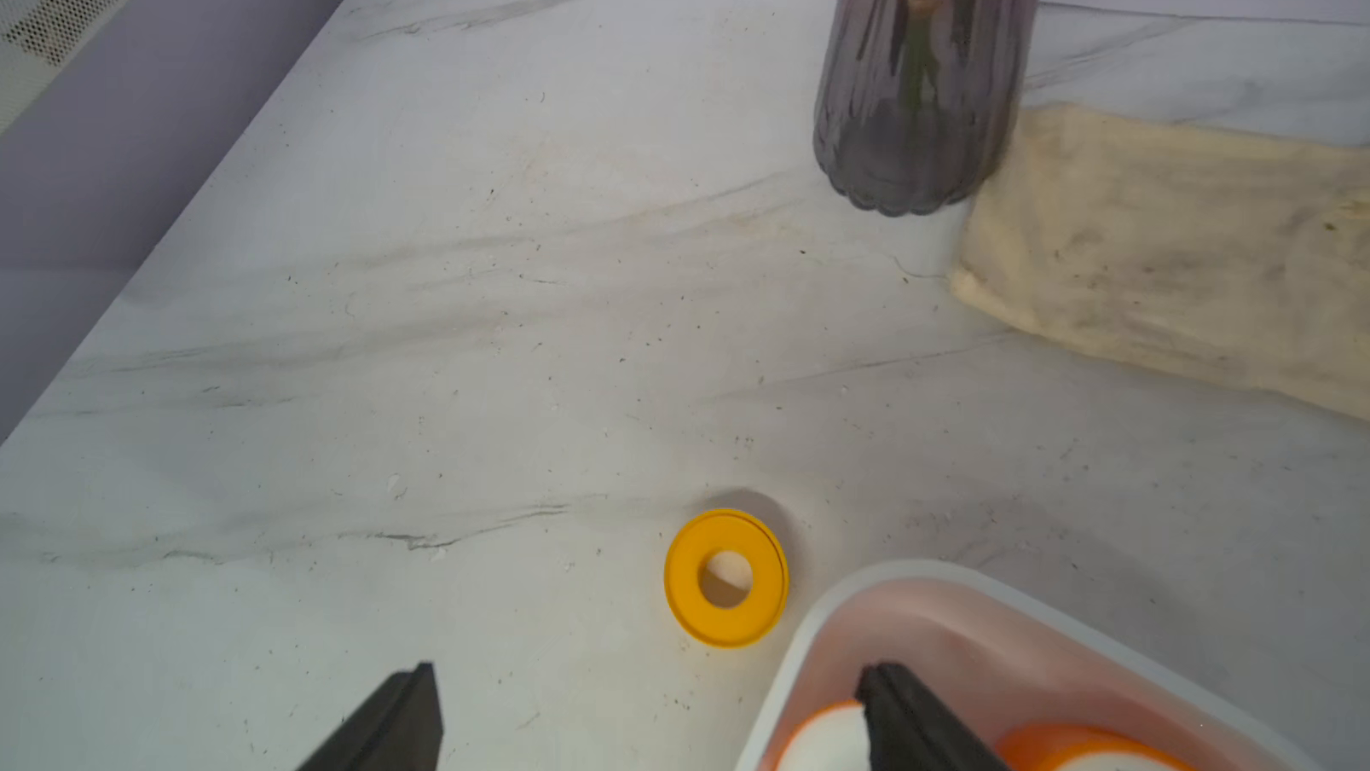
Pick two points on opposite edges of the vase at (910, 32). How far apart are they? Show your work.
Real size ≈ 9.3 cm
Opposite edges: (833, 18), (1027, 54)
Size in pixels = √((1027 − 833)² + (54 − 18)²) = 197 px
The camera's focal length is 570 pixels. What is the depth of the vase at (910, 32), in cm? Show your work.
Distance from the camera = focal length × real size ÷ size in pixels = 570 × 9.3 ÷ 197 = 26.9 cm
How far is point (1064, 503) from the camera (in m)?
0.254
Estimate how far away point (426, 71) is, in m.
0.497
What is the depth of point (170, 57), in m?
0.528
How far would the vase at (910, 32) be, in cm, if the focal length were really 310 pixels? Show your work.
Distance from the camera = focal length × real size ÷ size in pixels = 310 × 9.3 ÷ 197 = 14.6 cm
